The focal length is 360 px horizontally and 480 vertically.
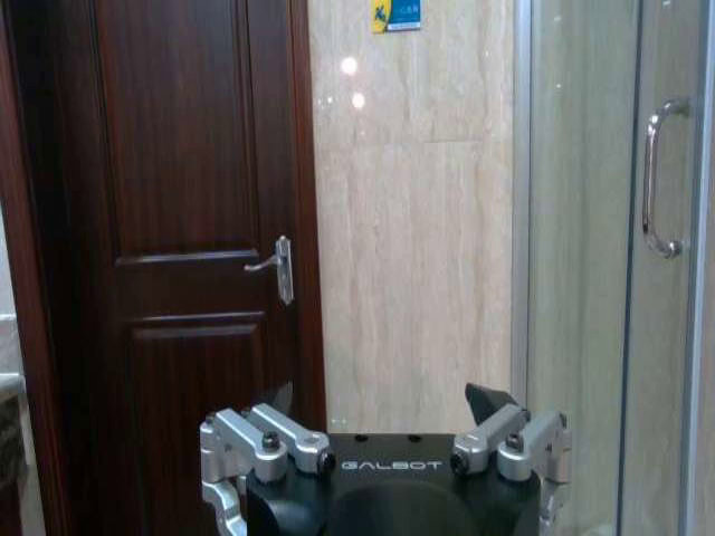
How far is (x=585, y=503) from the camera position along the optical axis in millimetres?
661

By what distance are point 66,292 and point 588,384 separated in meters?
1.31

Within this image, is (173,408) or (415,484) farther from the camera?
(173,408)

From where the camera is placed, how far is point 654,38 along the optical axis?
0.50m

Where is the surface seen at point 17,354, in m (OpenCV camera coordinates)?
(-0.933, 0.163, 0.967)

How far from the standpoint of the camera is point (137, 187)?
1.03 m

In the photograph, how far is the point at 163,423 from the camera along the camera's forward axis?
1.09 meters

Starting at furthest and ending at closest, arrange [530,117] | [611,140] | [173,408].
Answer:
1. [173,408]
2. [530,117]
3. [611,140]

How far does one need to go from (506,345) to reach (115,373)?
1133 mm

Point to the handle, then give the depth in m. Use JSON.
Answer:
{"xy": [280, 269], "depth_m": 1.024}

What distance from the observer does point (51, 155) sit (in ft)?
3.21

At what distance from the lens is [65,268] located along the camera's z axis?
1016mm

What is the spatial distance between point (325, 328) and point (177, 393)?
505 mm

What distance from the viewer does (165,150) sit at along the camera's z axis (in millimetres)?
1015

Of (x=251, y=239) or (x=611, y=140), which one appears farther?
(x=251, y=239)

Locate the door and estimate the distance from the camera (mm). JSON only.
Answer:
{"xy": [167, 223], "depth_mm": 1036}

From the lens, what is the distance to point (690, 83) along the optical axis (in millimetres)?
474

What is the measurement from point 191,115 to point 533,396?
108.0 cm

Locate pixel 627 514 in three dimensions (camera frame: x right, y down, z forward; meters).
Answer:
(0.418, 0.286, 0.570)
